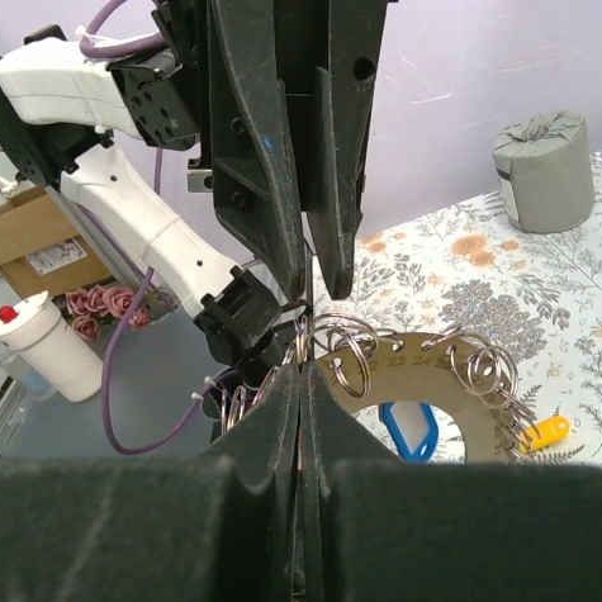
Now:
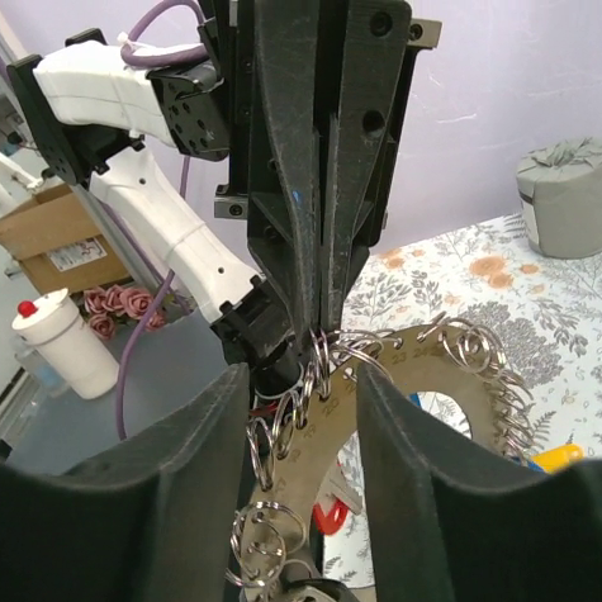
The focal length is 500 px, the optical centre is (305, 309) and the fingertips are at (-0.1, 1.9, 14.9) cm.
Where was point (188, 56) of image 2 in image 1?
[146, 44]
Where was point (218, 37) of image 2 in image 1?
[172, 20]
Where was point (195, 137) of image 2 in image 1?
[160, 127]
